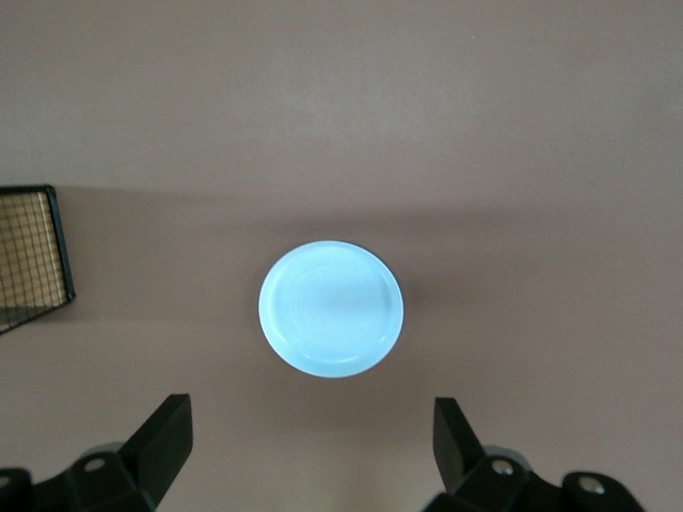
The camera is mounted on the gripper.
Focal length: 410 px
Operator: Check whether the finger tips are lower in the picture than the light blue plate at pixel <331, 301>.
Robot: yes
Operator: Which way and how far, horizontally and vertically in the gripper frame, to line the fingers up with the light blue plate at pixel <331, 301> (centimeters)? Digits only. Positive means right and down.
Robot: -0.2, 4.0
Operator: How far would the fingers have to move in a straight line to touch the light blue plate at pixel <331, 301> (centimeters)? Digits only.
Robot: 37.4
